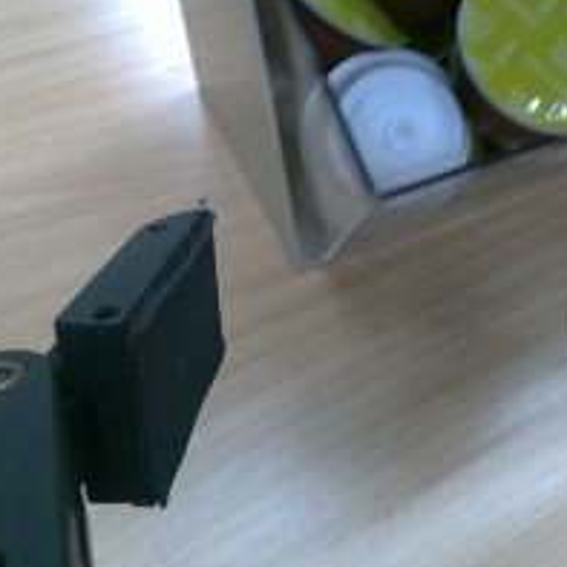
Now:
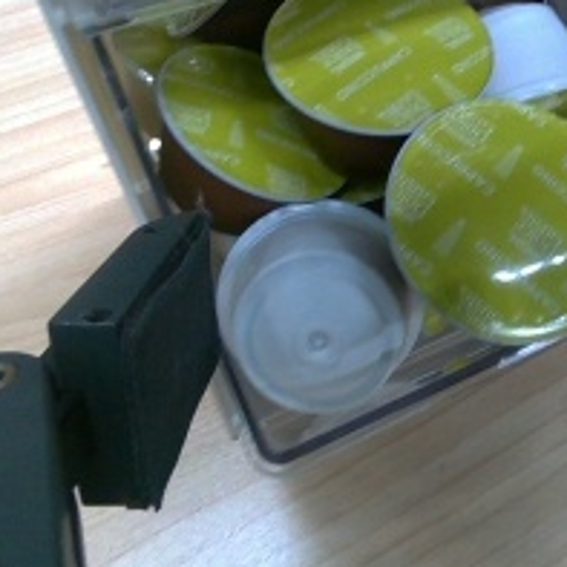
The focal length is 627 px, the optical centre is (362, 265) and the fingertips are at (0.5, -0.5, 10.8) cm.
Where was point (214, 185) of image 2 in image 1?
[314, 24]
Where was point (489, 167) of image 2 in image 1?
[534, 5]
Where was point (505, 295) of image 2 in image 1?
[547, 96]
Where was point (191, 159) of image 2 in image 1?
[297, 0]
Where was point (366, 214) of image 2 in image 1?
[430, 62]
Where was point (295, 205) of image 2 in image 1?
[374, 51]
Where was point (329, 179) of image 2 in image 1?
[399, 35]
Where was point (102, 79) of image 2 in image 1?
out of view
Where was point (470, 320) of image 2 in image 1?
[521, 111]
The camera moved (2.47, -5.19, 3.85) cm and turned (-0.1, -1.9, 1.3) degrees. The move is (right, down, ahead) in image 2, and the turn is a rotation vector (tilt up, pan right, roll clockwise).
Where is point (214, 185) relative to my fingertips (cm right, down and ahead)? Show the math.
Same point in image 1: (314, 24)
Lens distortion: small
Without the rotation = (314, 24) rotated by (0.1, 1.9, -1.3) degrees = (329, 24)
Shift in y = 24 - 185 = -161 px
Pixels from centre = 24 - 265 = -241 px
Depth = (focal length * move down - pixels from centre * move ahead) / shift = (627 * (-5.19) - (-241) * 3.85) / (-161) = (-3254.13 - (-927.85)) / (-161) = -2326.28 / (-161) = 14.4 cm
Right of the camera = (x - centre x) * depth / focal length = (214 - 362) * 14.4 / 627 = -3.4 cm
Down from the camera = (y - centre y) * depth / focal length = (185 - 265) * 14.4 / 627 = -1.8 cm
From the fingertips = (right, down, depth) - fingertips = (-3.4, -1.8, 14.4) - (0.5, -0.5, 10.8) = (-3.9, -1.3, 3.6) cm
Would closing now pinch that exact spot? no
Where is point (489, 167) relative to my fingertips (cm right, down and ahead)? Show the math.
Same point in image 1: (534, 5)
Lens distortion: small
Without the rotation = (534, 5) rotated by (0.1, 1.9, -1.3) degrees = (551, -3)
Shift in y = -3 - 167 = -170 px
Pixels from centre = -3 - 265 = -268 px
Depth = (focal length * move down - pixels from centre * move ahead) / shift = (627 * (-5.19) - (-268) * 3.85) / (-170) = (-3254.13 - (-1031.8)) / (-170) = -2222.33 / (-170) = 13.1 cm
Right of the camera = (x - centre x) * depth / focal length = (489 - 362) * 13.1 / 627 = 2.7 cm
Down from the camera = (y - centre y) * depth / focal length = (167 - 265) * 13.1 / 627 = -2.0 cm
From the fingertips = (right, down, depth) - fingertips = (2.7, -2.0, 13.1) - (0.5, -0.5, 10.8) = (2.2, -1.5, 2.3) cm
Would closing now pinch that exact spot? no
